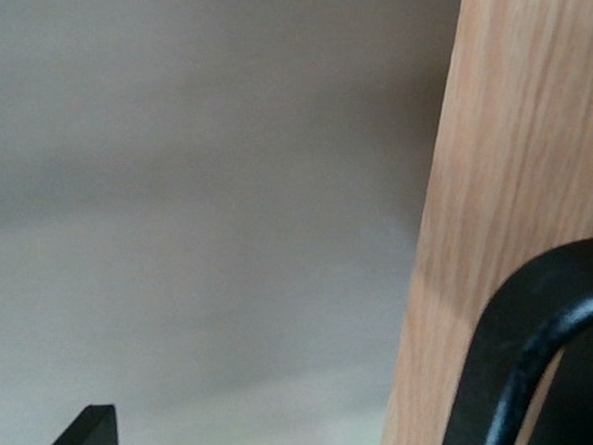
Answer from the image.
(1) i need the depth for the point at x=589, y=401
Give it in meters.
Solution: 0.130m
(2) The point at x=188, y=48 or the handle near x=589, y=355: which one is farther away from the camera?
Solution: the point at x=188, y=48
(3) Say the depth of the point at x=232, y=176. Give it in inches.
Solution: 14.3in
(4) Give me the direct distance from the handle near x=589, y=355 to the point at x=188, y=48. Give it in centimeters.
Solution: 25.8cm
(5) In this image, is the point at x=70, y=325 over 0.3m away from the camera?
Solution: yes
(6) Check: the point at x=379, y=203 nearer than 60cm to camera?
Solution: yes
